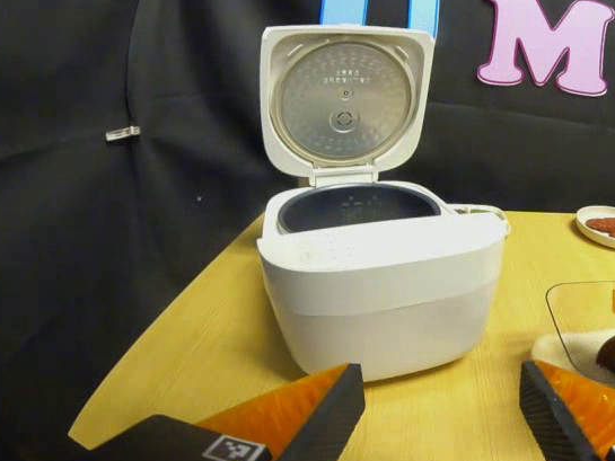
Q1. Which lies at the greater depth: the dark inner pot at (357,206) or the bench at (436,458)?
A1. the dark inner pot

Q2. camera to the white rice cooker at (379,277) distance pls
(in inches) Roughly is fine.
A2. 11 inches

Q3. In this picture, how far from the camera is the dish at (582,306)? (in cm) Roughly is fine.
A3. 40 centimetres

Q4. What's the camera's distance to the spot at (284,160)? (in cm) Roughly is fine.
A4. 52 centimetres

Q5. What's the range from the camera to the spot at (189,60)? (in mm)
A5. 842 millimetres

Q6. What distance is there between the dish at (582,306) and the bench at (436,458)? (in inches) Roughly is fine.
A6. 13 inches

